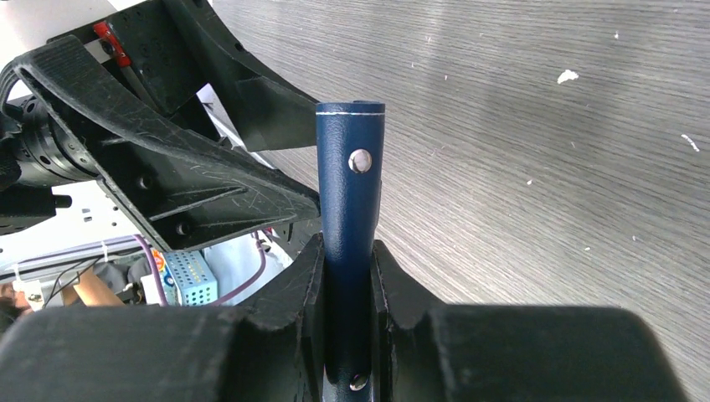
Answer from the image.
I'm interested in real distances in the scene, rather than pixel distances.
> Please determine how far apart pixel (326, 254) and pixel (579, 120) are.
16.8 cm
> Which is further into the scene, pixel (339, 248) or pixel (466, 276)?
pixel (466, 276)
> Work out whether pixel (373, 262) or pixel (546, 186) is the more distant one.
pixel (546, 186)
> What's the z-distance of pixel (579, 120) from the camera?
19.6 cm
